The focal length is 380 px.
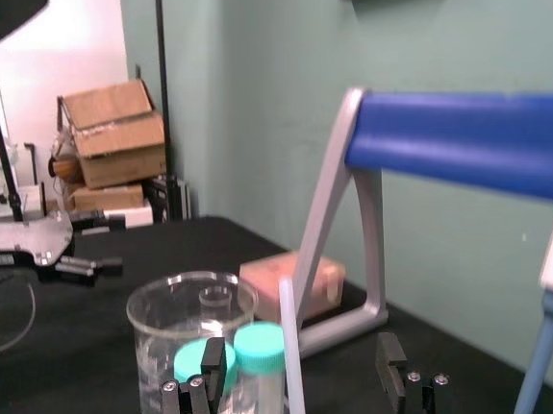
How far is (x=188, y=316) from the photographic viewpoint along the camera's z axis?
0.311 m

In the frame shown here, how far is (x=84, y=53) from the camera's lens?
2401 mm

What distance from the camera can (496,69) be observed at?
2.009 feet

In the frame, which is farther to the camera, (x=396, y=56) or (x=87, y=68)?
(x=87, y=68)

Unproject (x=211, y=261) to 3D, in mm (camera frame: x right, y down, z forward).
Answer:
(-111, 93, 641)

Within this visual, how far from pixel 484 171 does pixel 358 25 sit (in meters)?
0.690

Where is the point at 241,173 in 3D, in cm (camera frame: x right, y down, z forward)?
(-12.7, -12.3, 139.0)

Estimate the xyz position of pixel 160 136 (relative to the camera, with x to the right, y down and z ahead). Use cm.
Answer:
(-56.3, -33.9, 184.0)

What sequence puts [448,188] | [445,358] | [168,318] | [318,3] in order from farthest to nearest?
[318,3] → [448,188] → [445,358] → [168,318]

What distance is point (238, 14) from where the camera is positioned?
1.248 meters

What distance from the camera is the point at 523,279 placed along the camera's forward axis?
2.015 feet

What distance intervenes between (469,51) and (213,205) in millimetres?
1208

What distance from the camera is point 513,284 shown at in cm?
63.0

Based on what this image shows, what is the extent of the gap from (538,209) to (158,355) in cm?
59.9

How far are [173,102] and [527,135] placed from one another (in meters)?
1.831

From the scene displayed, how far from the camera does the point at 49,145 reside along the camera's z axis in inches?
95.60

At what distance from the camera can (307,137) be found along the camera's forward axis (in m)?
1.045

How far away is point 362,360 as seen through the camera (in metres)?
0.395

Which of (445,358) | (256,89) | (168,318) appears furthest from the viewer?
(256,89)

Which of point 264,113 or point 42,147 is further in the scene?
point 42,147

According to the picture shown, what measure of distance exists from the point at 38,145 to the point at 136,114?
1032 millimetres

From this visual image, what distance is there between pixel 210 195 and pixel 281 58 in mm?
758

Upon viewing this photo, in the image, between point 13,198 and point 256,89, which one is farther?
point 256,89
